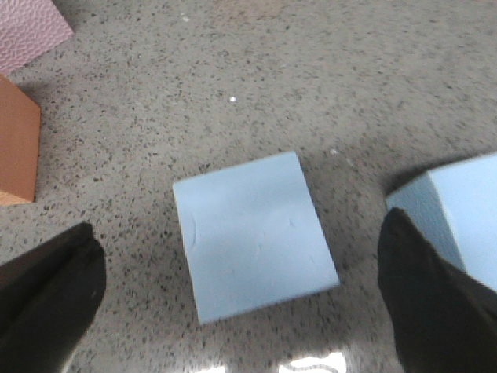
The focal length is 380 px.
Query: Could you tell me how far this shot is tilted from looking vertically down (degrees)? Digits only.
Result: 15
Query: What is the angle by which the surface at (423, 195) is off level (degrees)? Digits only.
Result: 89
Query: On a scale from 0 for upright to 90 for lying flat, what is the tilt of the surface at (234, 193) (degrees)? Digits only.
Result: 89
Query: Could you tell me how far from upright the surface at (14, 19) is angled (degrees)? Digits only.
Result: 0
